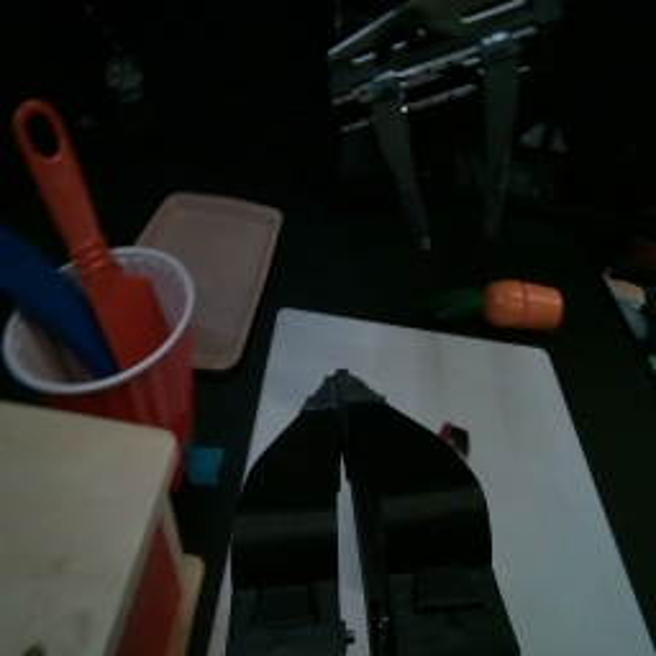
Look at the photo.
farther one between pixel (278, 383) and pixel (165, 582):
pixel (278, 383)
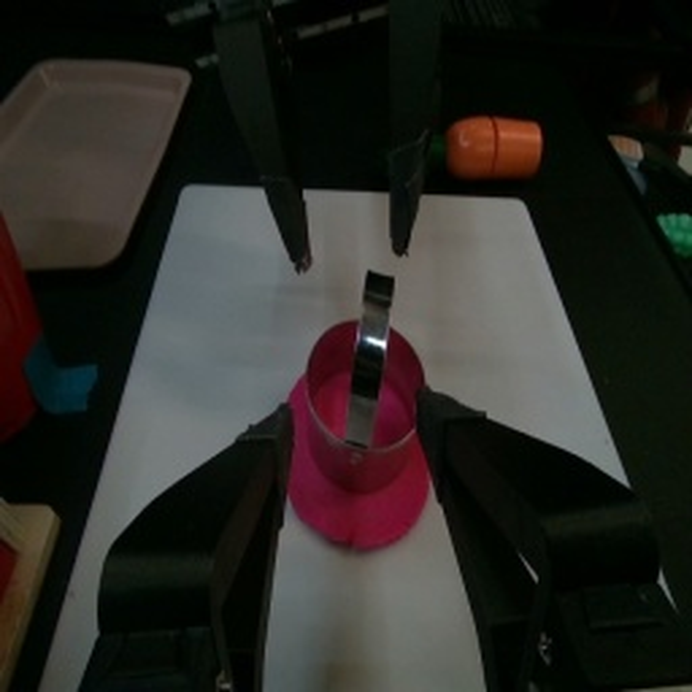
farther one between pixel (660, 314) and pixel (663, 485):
pixel (660, 314)
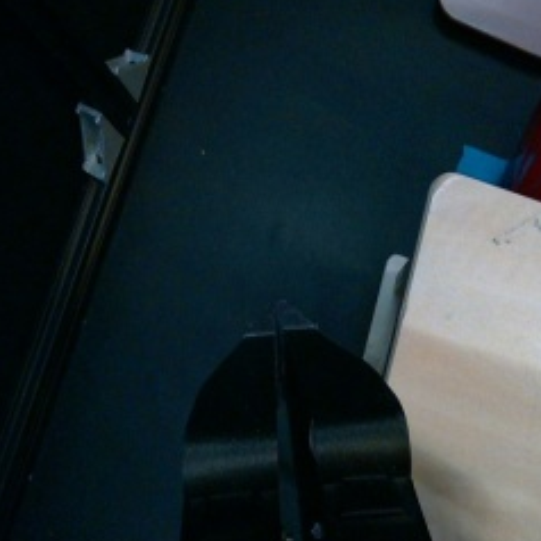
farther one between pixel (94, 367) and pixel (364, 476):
pixel (94, 367)
